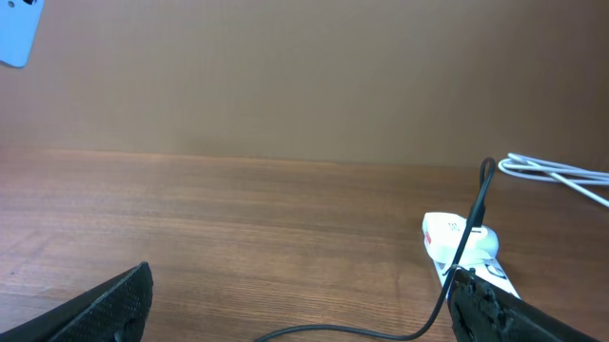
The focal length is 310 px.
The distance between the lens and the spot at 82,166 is 619 millimeters.
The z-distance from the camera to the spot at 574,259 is 372 millimeters.
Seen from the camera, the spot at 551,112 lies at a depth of 557 millimeters.
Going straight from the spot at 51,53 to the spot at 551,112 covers 964 millimeters.
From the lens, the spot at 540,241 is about 403 millimeters away.
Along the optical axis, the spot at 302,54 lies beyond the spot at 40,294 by 237 millimeters.
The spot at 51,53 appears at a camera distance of 609 millimeters.
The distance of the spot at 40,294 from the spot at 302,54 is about 500 millimeters.
